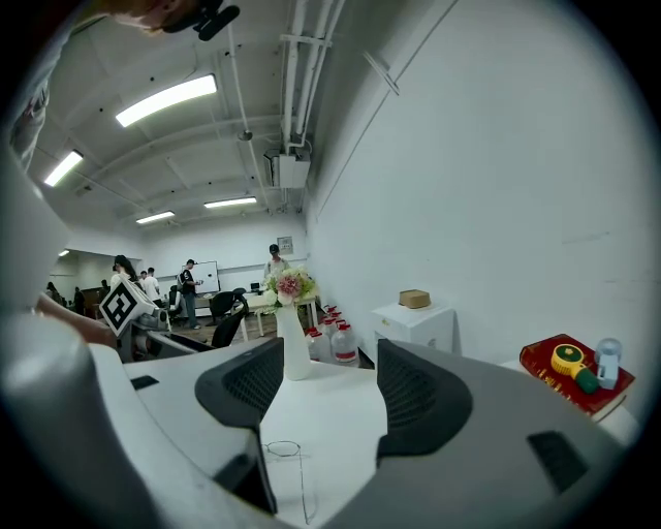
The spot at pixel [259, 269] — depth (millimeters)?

The camera is 4761 mm from the spot at pixel [259, 269].

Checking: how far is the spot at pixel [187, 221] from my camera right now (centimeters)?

I'd say 405.5 cm.

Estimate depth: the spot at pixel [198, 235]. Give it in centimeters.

About 417.3 cm from the camera.

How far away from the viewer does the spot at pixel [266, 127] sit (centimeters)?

About 210.2 cm.

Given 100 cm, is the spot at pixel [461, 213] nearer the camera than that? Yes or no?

yes

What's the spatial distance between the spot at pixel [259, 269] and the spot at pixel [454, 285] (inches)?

197.3 in or so.

